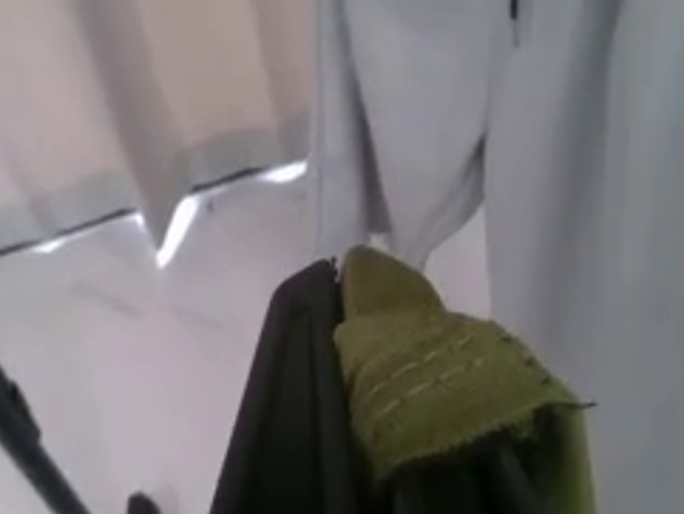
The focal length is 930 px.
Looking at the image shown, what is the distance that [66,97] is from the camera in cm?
130.2

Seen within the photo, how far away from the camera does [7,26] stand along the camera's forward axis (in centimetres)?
120.3

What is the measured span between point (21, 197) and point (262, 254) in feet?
1.263

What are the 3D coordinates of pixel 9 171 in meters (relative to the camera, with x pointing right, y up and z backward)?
(-0.500, 0.128, -1.364)

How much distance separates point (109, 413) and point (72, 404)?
0.061 metres

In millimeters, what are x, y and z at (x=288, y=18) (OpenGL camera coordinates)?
(-79, 340, -1345)

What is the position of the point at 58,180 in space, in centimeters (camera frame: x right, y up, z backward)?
(-43.8, 11.8, -140.5)

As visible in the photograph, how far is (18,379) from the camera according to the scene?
131.3 cm

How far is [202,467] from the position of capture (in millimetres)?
1187

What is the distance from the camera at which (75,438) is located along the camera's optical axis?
124.1 centimetres

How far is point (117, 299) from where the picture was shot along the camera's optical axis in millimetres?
1391

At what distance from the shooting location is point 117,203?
147.0cm

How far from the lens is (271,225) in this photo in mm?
1460

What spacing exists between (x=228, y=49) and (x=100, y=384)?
20.41 inches

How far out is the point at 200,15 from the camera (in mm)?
1297

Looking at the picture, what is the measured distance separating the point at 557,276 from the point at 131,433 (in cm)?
80.9
